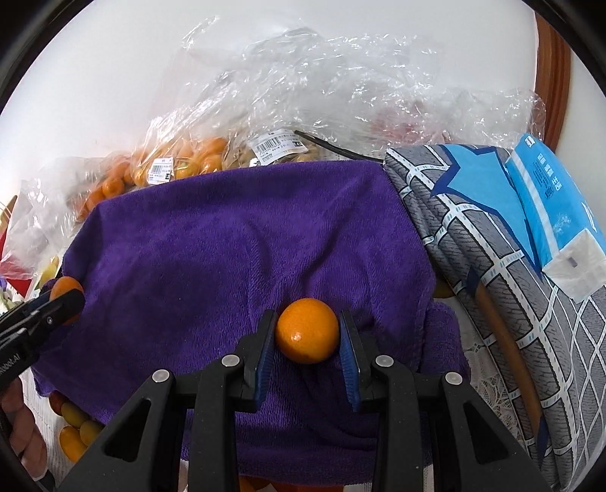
Q: Find the distance between the grey checked cloth at pixel (492,265) and the camera. Use inches. Roughly is fine. Just the number.
A: 4
Q: Estimate the real-world distance between pixel (197,292) and pixel (337,91). Use inches. Roughly is fine. Just the number.
A: 11
Q: Which has the larger distance to the camera, pixel (185,217) or the smaller orange at pixel (307,331)?
A: pixel (185,217)
Q: Measure the straight-line distance from the smaller orange at pixel (307,331) to pixel (414,263). Use inches. Roughly is fine. Just the number.
A: 3
Q: Need to know the nearer one: pixel (197,292) or pixel (414,263).
A: pixel (414,263)
Q: Tell me the distance between the camera and pixel (337,91). Use inches. Roughly is fine. Just the number.
A: 9
Q: Guess how far pixel (197,402) is from the lens. Use inches. Roughly is fine. Just the number.
A: 2
Q: Tell me how far into the scene pixel (205,184) sits, measured from the camera. Use inches. Roughly is fine. Just the number.
A: 8
